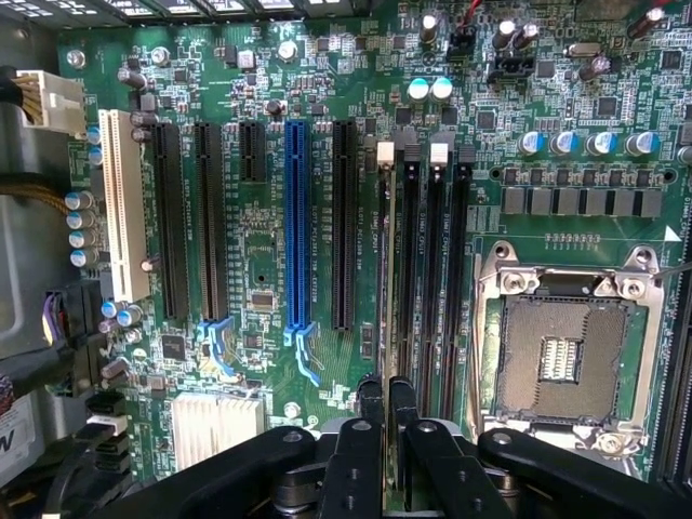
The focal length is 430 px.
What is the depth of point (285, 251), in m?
0.193
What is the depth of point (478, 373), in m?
0.190
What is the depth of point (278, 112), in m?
0.185
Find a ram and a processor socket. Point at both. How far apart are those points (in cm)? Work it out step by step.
Ram: pixel (383, 270), depth ≈ 18.9 cm
Processor socket: pixel (562, 356), depth ≈ 18.4 cm
Difference across the image ≈ 8.6 cm
Depth difference = 18.9 - 18.4 = 0.5 cm
Straight-line distance = √(difference across the image² + depth difference²) = √(8.6² + 0.5²) = 8.6 cm
